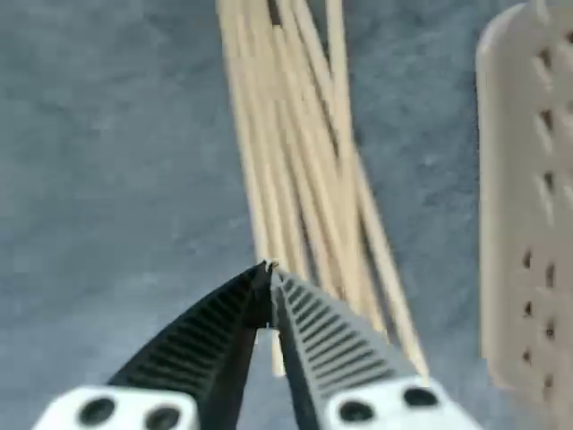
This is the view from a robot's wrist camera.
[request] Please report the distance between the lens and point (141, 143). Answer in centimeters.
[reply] 18.2 cm
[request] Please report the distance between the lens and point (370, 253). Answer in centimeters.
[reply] 17.4 cm
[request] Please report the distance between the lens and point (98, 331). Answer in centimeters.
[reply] 18.8 cm
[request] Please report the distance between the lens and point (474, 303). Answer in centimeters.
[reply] 17.0 cm
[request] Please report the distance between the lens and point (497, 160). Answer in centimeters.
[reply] 16.3 cm
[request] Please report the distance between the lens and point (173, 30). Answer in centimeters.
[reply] 18.2 cm
